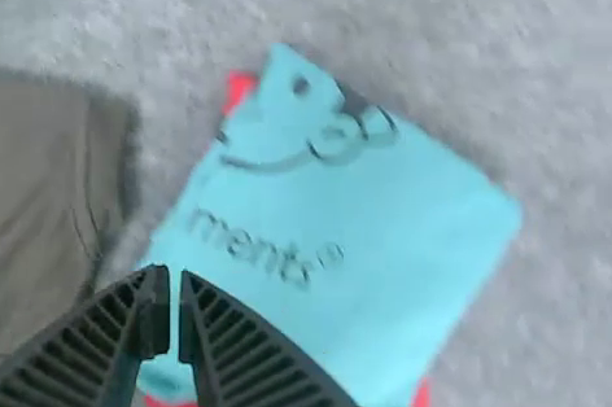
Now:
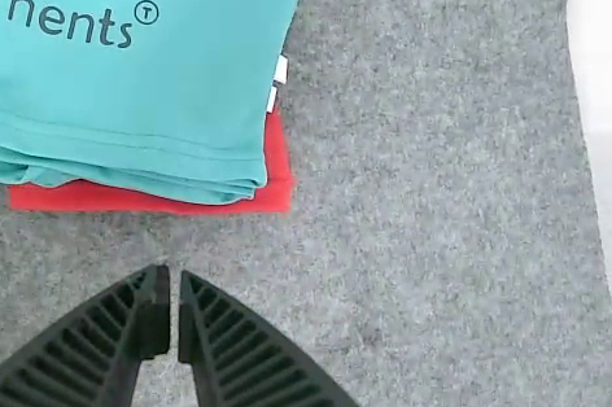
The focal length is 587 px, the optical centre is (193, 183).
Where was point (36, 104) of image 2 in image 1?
hidden
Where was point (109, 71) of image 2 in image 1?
[281, 308]
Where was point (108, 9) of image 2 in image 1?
[293, 243]
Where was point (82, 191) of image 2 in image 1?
out of view
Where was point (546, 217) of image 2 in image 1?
out of view
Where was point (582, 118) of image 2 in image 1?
out of view
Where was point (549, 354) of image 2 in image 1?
out of view
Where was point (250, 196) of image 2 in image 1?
out of view
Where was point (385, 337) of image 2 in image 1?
out of view
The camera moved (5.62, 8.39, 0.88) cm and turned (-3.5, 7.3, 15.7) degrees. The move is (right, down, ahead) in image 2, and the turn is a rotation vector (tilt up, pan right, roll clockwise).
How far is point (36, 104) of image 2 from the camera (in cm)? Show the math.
Match in image 1: hidden, so can't triangulate
Estimated depth ≈ 25.8 cm
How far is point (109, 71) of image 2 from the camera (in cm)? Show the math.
Match in image 1: (281, 308)
Lens distortion: small
With the camera's turn undone = (281, 308) rotated by (3.5, -7.3, -15.7) degrees = (231, 252)
Shift in y = 252 − 71 = 181 px
Pixels from centre = 252 − 183 = 69 px
Depth = (focal length × move down − pixels from centre × move ahead) ÷ shift = (587 × 8.39 − 69 × 0.88) ÷ 181 = (4924.93 − 60.72) ÷ 181 = 4864.21 ÷ 181 = 26.9 cm
